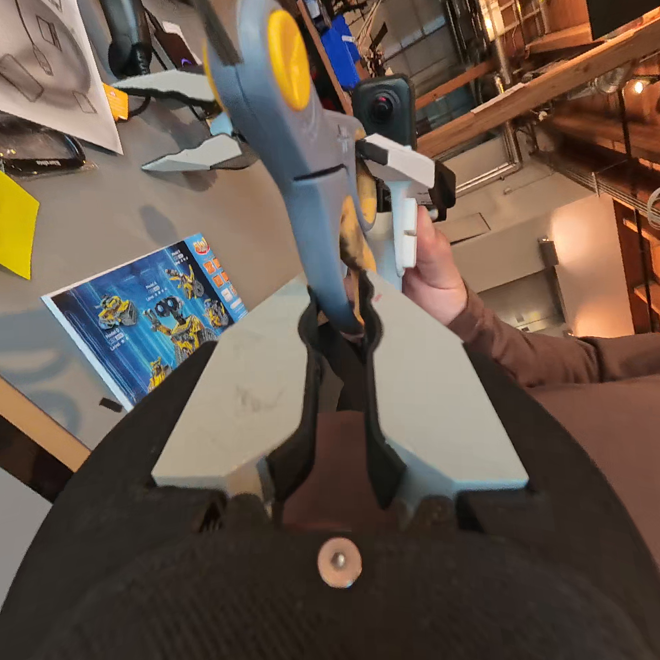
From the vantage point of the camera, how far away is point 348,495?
27.0 cm

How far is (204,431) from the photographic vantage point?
74 millimetres

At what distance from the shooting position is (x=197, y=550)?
54 mm

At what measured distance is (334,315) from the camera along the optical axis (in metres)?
0.121

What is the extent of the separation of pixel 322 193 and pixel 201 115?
1.599ft

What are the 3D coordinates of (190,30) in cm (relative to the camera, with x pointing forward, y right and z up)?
(54.2, -21.2, 46.2)

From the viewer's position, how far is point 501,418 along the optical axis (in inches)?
2.95

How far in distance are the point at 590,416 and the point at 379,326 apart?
227 millimetres

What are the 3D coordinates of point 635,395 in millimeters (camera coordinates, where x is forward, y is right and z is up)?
(254, 216, -44)

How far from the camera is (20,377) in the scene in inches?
8.80

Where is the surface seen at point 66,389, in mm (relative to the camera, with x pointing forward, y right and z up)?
(243, -166, -36)

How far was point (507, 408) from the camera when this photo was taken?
0.077 m

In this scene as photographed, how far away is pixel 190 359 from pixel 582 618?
3.29 inches

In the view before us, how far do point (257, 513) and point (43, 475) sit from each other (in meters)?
0.308

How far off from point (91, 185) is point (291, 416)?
1.060 feet

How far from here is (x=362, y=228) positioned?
0.137 metres

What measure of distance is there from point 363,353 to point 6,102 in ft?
2.671

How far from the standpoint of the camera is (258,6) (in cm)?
6.5
